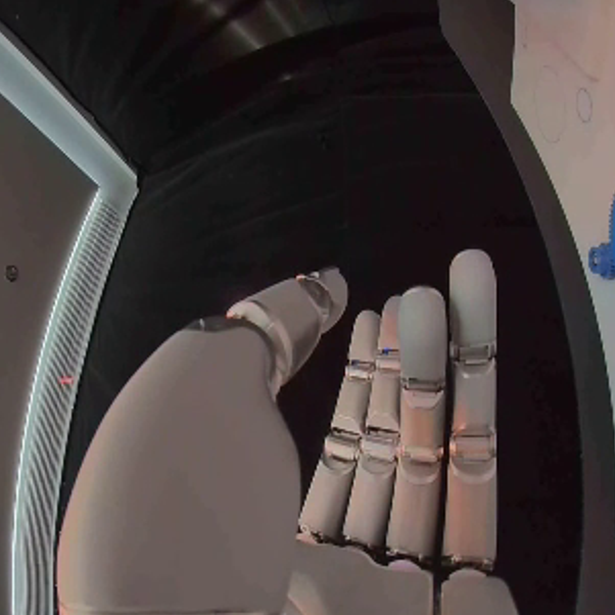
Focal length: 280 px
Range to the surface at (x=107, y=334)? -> Approximately 116.1 cm.
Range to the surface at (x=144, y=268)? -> Approximately 119.3 cm.
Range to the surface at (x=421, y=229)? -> Approximately 76.9 cm.
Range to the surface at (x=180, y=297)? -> Approximately 102.1 cm.
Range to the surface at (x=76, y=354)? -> Approximately 115.3 cm.
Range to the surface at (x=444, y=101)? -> Approximately 92.1 cm.
